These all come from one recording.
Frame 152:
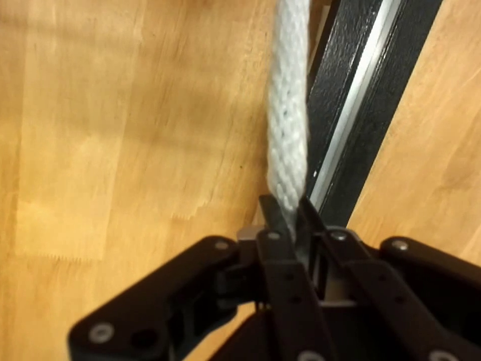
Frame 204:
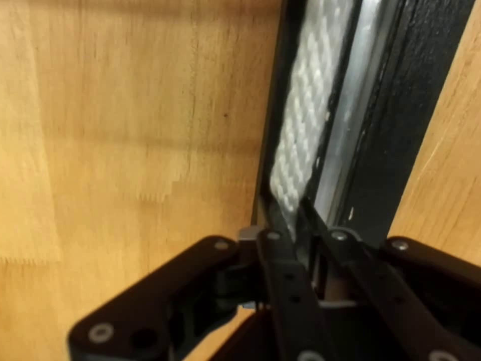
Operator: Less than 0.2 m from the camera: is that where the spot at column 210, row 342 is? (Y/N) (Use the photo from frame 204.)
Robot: Y.
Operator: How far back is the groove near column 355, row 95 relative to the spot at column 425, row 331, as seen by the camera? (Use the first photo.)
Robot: 0.180 m.
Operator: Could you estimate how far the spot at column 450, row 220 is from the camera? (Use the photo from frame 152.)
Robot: 0.400 m.
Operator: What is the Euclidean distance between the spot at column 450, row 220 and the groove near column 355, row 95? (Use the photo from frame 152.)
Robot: 0.225 m.
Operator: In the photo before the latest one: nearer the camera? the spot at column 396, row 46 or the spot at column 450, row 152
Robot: The spot at column 396, row 46.
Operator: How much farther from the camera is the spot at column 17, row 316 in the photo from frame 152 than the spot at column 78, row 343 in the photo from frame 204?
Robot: 0.279 m.
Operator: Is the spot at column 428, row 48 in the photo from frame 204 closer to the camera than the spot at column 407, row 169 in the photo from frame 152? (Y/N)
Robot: Y.
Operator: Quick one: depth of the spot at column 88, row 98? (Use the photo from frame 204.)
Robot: 0.203 m.
